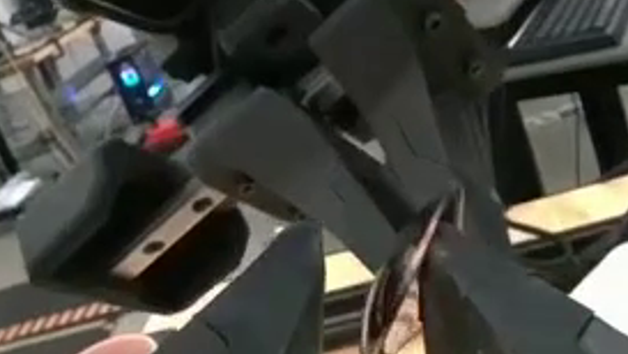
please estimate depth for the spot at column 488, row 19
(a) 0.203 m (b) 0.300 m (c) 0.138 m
a
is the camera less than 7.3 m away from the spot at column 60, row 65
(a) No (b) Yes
b
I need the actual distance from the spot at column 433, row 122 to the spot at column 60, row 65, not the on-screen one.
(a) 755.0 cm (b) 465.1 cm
b
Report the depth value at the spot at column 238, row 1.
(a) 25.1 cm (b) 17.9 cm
b
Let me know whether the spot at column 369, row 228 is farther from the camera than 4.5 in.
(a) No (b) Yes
b
